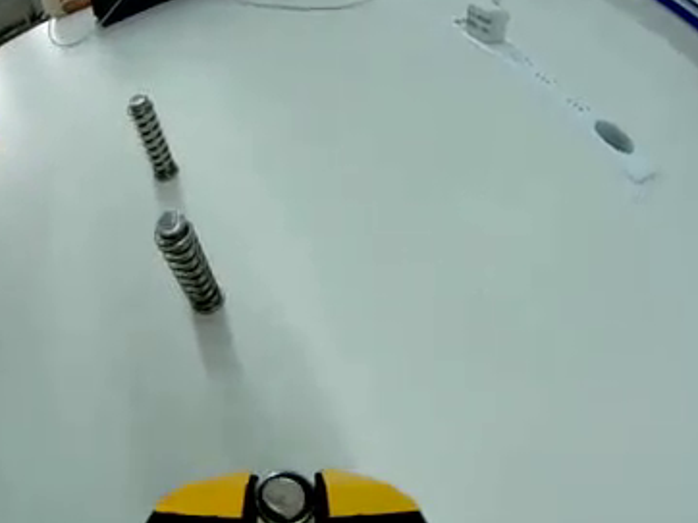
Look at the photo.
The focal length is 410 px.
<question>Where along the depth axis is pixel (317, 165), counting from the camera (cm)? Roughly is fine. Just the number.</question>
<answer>24</answer>
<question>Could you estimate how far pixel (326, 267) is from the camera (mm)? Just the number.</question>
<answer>198</answer>
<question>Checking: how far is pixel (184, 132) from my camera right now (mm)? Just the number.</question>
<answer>258</answer>
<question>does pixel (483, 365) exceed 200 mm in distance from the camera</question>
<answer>No.</answer>
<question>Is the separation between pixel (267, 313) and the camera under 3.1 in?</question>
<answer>No.</answer>
